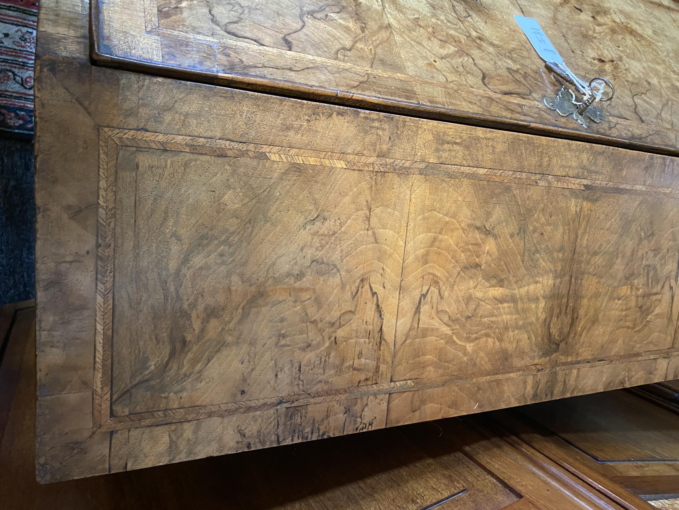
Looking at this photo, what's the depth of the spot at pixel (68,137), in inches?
10.4
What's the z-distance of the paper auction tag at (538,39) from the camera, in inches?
16.4
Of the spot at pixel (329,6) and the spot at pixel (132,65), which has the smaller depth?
spot at pixel (132,65)
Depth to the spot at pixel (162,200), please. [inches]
11.1
